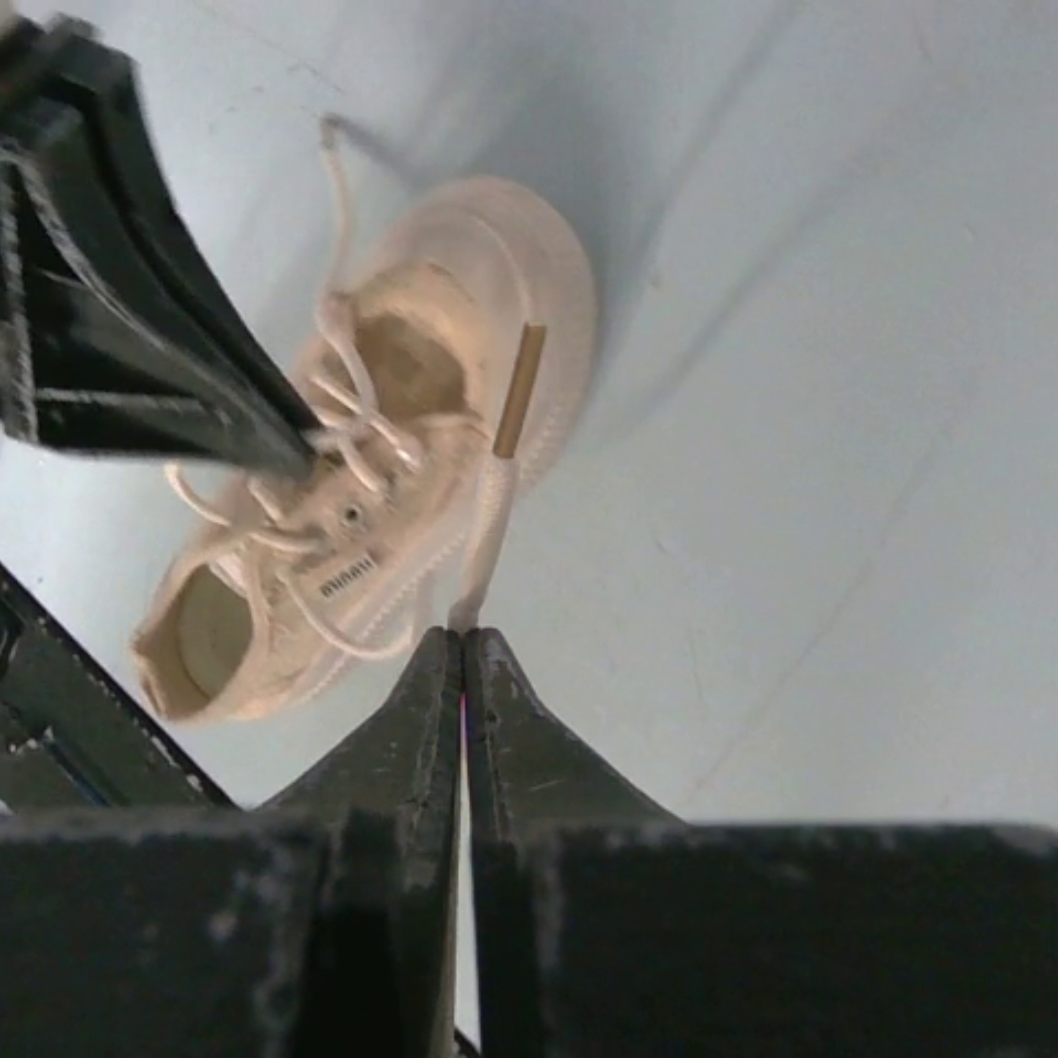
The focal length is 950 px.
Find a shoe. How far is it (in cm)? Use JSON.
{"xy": [292, 589], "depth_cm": 35.4}
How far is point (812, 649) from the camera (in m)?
0.34
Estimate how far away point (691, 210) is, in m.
0.33
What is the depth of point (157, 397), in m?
0.27
